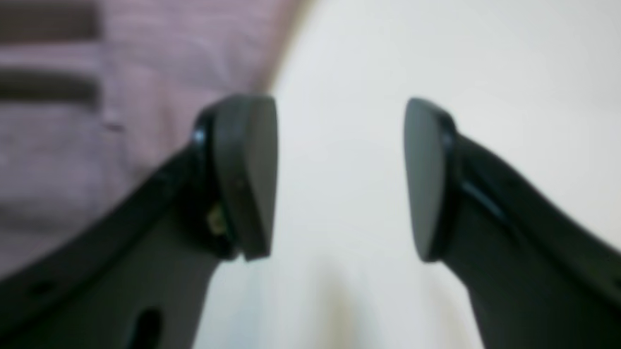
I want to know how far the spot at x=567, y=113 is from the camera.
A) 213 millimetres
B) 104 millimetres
A)
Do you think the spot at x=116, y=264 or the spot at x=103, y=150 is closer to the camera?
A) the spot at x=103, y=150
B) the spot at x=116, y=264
B)
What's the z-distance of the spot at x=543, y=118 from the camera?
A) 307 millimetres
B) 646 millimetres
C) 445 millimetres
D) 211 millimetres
D)
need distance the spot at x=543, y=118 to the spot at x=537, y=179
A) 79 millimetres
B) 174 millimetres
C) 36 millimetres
C)
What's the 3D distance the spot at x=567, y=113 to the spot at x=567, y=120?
5 millimetres
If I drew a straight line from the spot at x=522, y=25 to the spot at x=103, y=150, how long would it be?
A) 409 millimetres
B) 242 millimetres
B)
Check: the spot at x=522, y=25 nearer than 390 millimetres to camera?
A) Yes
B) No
A)
